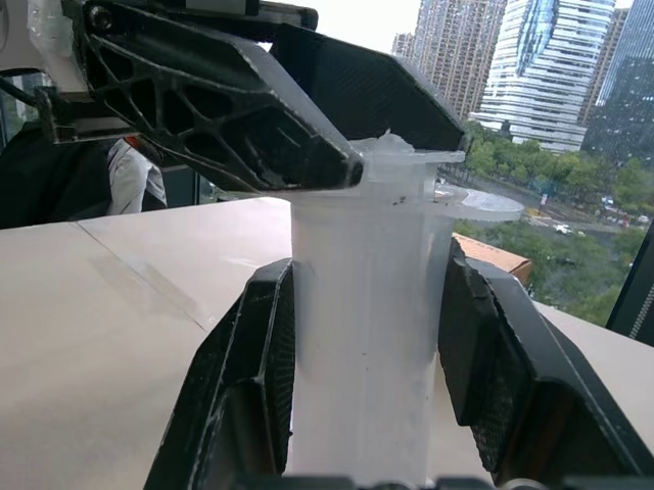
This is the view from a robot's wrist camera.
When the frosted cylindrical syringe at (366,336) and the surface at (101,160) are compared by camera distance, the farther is the surface at (101,160).
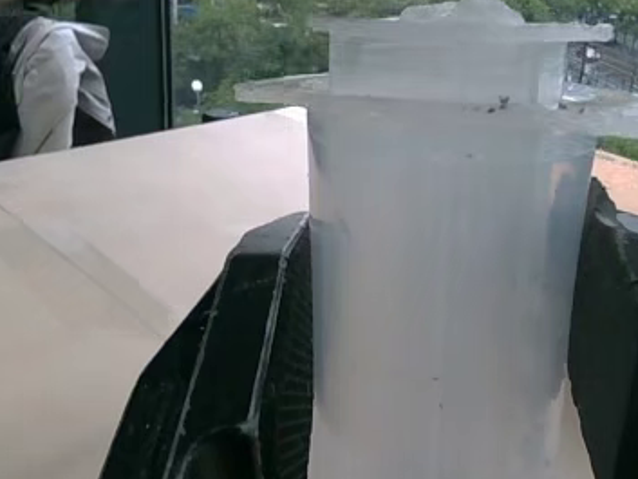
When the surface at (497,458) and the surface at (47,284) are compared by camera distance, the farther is the surface at (47,284).
